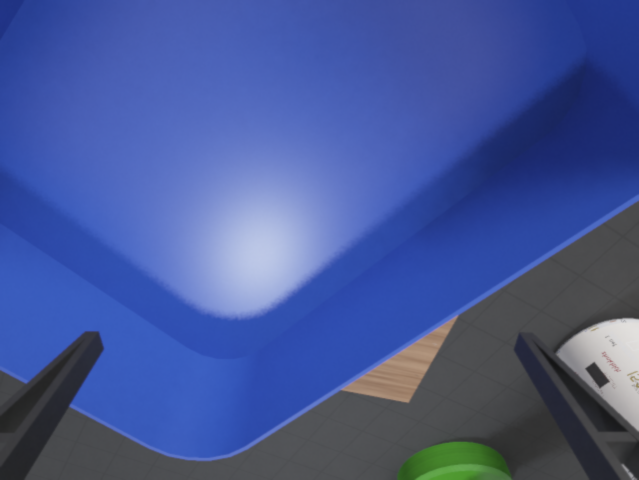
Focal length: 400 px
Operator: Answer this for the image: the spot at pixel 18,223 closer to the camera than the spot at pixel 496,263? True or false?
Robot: False
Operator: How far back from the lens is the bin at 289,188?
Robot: About 20.6 centimeters
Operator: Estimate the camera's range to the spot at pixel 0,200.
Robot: About 20.8 centimeters
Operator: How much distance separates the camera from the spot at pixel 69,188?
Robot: About 20.5 centimeters
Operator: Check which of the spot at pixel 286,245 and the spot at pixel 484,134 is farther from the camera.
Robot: The spot at pixel 286,245
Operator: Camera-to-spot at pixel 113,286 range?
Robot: About 23.5 centimeters
